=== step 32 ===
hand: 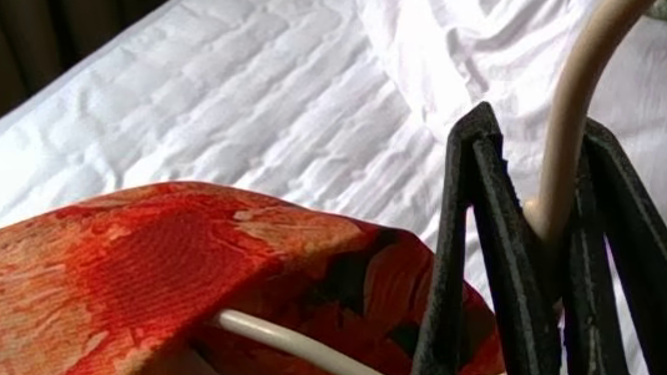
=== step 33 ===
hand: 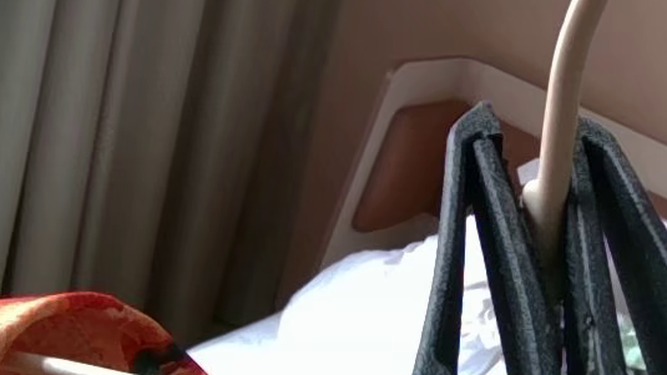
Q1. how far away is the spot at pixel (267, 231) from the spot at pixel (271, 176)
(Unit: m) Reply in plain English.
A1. The spot at pixel (271, 176) and the spot at pixel (267, 231) sit about 0.16m from each other.

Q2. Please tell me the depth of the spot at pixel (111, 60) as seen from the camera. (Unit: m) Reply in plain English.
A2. The spot at pixel (111, 60) has a depth from the camera of 1.91m.

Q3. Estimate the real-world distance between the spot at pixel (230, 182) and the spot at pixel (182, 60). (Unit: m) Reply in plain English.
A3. Between the spot at pixel (230, 182) and the spot at pixel (182, 60), the distance is 0.35m.

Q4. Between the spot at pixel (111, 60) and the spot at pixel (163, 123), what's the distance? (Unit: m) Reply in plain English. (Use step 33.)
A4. The segment joining the spot at pixel (111, 60) and the spot at pixel (163, 123) has a length of 0.20m.

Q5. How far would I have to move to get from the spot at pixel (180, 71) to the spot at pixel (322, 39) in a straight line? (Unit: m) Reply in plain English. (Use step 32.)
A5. The spot at pixel (180, 71) and the spot at pixel (322, 39) are 0.22m apart.

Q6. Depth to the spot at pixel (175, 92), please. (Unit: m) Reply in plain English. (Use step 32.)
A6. The distance from the camera to the spot at pixel (175, 92) is 1.20m.

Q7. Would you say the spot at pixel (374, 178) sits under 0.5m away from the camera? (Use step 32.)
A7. No.

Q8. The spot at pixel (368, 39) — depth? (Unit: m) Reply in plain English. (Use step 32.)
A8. The estimated depth of the spot at pixel (368, 39) from the camera is 1.29m.

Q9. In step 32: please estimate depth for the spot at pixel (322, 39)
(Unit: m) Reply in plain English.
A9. The spot at pixel (322, 39) has a depth from the camera of 1.28m.

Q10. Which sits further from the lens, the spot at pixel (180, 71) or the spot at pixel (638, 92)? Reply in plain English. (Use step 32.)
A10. Measured from the camera, the farther of the spot at pixel (638, 92) and the spot at pixel (180, 71) is the spot at pixel (180, 71).

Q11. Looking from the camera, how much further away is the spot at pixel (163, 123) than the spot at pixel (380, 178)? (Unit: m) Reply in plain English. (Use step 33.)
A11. Taking the spot at pixel (380, 178) as the reference, the spot at pixel (163, 123) is farther away by 0.29m.

